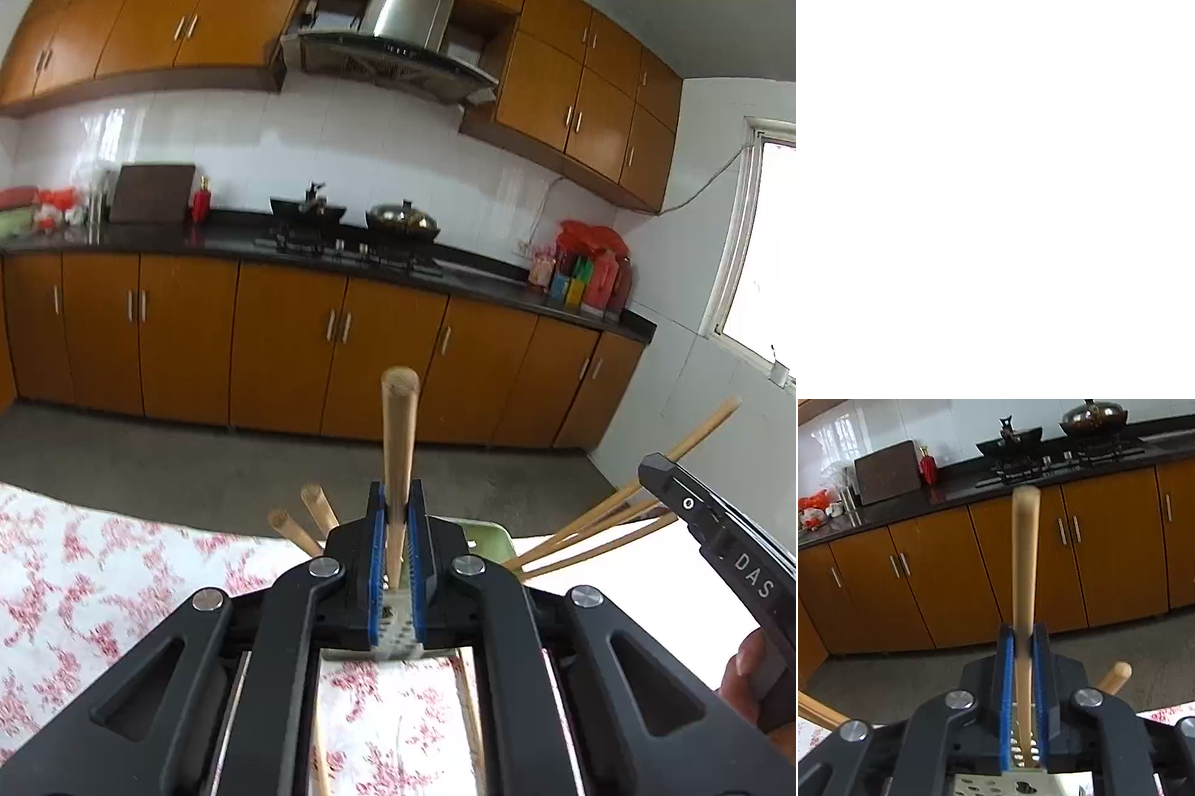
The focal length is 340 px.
- Estimate the real-world distance between the spot at 1062,776 and the spot at 1116,550. [m]
- ~1.22 m
- Quick one: depth of the spot at 1116,550 in m?
- It's roughly 1.31 m from the lens.
- What's the straight distance from the spot at 1133,624 over to the spot at 948,405 in m?
- About 1.50 m apart.
- Work out how far the spot at 1115,428 is from the spot at 858,562. [m]
- Looks like 1.33 m.
- Is the spot at 1062,776 more remote from the camera than the spot at 858,562? (yes/no)
- No
- Has the spot at 1133,624 got more than 3 m of space between it and the camera? (yes/no)
- No
- distance from camera to the spot at 948,405 in m?
- Around 1.64 m.
- Find the distance between the spot at 911,540 and the camera. [m]
- That's 1.44 m.
